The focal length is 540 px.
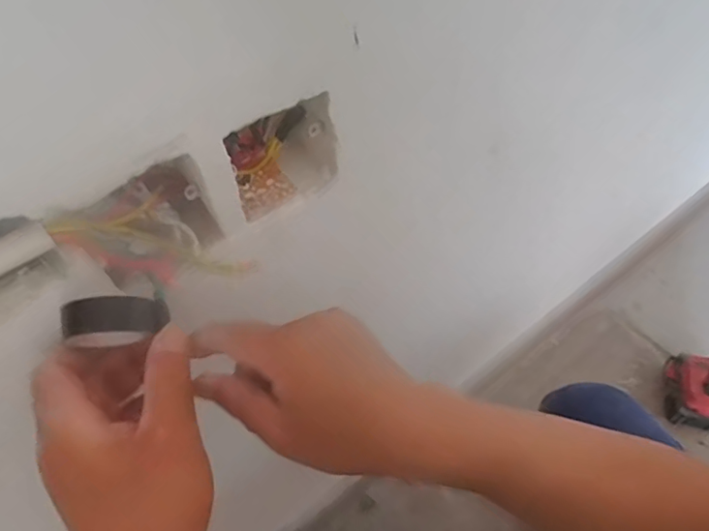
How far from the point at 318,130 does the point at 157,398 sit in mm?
185

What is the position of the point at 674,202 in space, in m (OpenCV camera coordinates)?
(1.023, -0.201, 1.724)

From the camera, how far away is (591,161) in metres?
1.731

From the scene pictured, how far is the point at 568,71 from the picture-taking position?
5.013 ft

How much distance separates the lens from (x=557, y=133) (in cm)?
176.9

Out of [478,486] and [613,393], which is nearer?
[478,486]

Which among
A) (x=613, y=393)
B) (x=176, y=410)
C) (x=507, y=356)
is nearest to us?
(x=176, y=410)

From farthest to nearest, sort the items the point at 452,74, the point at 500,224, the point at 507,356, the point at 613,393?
1. the point at 500,224
2. the point at 452,74
3. the point at 507,356
4. the point at 613,393

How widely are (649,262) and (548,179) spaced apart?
0.901 m

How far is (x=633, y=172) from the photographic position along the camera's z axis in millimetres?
1719

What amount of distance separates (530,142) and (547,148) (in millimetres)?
68

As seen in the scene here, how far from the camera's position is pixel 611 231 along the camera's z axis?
1.881m

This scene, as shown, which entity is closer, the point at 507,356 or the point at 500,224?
the point at 507,356

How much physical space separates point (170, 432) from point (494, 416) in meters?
0.176

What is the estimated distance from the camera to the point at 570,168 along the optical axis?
1.846 meters

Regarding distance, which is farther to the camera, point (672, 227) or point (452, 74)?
point (452, 74)

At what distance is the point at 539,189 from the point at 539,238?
195 mm

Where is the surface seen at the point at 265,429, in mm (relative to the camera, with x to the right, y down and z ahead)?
(-46, 85, 278)

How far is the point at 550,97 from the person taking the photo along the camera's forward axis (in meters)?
1.623

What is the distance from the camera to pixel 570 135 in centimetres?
176.3

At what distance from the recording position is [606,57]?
5.097 feet

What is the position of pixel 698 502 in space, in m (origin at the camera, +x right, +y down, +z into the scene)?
(0.200, 0.138, 0.307)

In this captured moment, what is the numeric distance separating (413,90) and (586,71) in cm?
58.6
